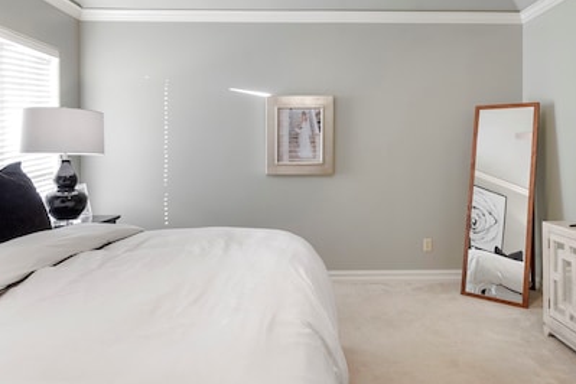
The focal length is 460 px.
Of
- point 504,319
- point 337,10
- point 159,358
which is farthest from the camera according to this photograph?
point 337,10

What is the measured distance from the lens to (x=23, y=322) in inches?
47.2

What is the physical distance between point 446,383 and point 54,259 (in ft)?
6.36

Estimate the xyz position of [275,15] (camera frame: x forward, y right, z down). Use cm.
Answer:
(410, -11, -158)

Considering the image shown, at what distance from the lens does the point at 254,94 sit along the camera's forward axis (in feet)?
13.7

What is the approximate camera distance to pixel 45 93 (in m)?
3.77

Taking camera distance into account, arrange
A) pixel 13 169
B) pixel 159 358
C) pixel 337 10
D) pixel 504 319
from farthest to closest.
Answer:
pixel 337 10 > pixel 504 319 > pixel 13 169 > pixel 159 358

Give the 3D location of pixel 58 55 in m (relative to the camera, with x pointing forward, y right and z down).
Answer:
(3.80, -1.87, -1.12)

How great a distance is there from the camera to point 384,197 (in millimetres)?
4197

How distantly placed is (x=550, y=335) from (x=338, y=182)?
6.69ft

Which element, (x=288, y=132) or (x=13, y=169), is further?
(x=288, y=132)

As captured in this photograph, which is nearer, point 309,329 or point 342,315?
point 309,329

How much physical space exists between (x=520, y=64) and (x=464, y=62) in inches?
20.0

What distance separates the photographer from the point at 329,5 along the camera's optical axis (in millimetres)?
4020

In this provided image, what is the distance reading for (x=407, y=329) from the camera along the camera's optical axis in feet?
10.0

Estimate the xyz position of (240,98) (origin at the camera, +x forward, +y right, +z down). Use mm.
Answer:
(4176, -428, -846)

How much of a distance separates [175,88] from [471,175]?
2745 mm

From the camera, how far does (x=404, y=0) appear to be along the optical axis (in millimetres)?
3959

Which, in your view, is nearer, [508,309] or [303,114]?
[508,309]

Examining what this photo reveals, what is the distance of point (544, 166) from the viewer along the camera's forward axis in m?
3.73

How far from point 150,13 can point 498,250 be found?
362cm

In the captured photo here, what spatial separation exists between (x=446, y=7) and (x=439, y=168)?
4.66 ft

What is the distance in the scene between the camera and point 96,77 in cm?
417
